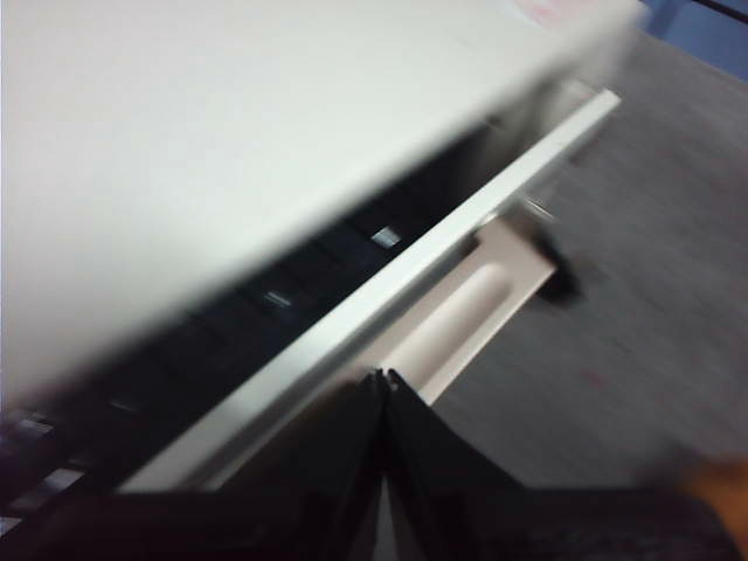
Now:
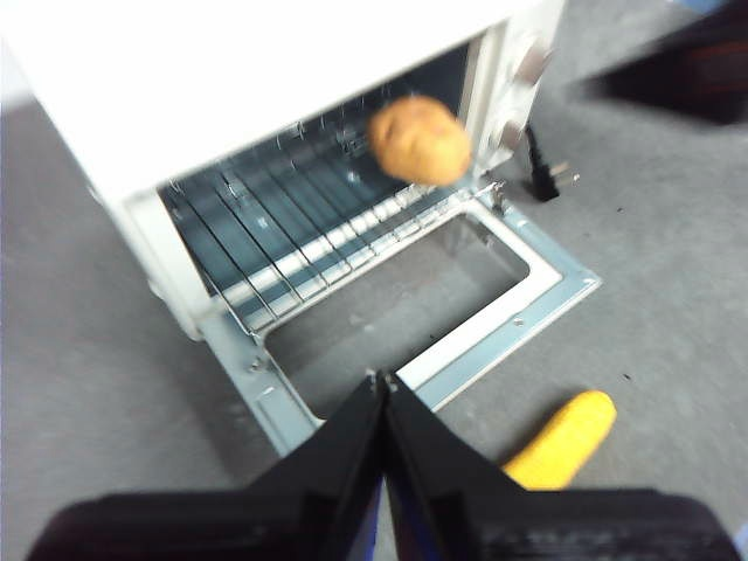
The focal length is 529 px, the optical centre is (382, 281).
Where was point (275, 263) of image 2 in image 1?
hidden
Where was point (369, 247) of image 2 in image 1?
hidden
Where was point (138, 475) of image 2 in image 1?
out of view
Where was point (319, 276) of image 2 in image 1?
hidden
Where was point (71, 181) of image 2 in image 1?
out of view
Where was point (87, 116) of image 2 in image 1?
out of view
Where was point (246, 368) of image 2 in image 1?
out of view
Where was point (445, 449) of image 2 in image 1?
on the gripper
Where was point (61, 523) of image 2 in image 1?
on the gripper
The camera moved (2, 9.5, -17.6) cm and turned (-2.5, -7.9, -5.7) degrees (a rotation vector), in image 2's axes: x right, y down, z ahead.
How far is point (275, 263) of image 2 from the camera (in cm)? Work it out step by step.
In image 1: hidden, so can't triangulate
Depth ≈ 44.6 cm
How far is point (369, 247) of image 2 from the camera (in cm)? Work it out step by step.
In image 1: hidden, so can't triangulate
Depth ≈ 45.9 cm
